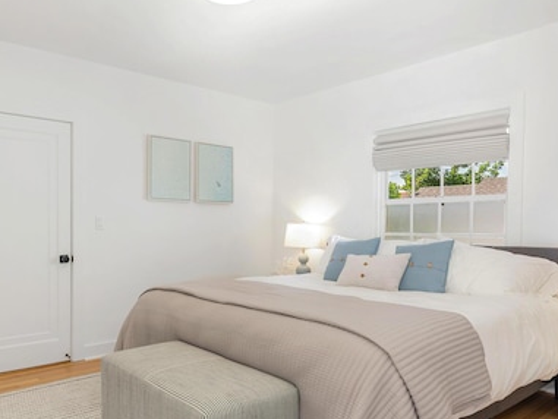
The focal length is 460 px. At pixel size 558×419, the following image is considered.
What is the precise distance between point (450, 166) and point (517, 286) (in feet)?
4.28

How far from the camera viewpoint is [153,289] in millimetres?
2980

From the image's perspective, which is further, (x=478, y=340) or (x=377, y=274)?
(x=377, y=274)

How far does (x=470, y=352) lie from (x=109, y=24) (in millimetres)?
2856

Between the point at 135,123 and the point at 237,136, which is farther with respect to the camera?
the point at 237,136

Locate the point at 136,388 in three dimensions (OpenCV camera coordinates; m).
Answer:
(-0.60, 0.76, 1.89)

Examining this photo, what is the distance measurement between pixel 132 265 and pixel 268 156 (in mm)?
1997

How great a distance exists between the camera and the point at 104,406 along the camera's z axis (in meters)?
2.14

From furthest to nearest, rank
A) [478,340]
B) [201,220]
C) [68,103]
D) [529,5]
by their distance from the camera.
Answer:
[201,220] → [68,103] → [529,5] → [478,340]

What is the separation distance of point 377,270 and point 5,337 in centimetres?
274

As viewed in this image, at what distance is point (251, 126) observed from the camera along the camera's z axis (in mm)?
5000

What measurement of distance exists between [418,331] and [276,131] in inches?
141

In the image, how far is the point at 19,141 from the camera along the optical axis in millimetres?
3344

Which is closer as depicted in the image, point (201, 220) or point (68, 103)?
point (68, 103)

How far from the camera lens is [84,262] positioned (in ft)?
12.0

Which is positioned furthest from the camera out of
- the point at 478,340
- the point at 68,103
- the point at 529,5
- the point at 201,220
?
the point at 201,220

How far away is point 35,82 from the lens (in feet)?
11.2

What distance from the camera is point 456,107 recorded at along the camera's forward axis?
12.4 feet

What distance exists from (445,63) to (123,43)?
8.17ft

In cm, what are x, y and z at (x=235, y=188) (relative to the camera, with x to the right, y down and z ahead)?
(-47, -22, 481)

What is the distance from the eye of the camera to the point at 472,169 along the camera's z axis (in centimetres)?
382

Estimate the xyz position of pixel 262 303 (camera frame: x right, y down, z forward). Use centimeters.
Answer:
(-9, 48, 233)

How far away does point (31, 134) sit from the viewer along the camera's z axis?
134 inches
